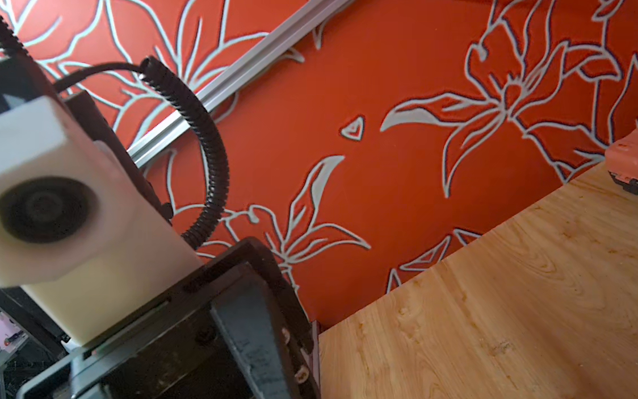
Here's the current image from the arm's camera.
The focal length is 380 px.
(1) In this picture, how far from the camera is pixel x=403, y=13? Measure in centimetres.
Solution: 60 centimetres
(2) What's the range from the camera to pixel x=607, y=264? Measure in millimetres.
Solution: 452 millimetres
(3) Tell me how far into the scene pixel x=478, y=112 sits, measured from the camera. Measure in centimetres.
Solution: 65 centimetres
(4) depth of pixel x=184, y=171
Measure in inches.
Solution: 26 inches
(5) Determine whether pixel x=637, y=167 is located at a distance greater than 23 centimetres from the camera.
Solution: Yes
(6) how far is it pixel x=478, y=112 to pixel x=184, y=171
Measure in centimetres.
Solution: 51 centimetres
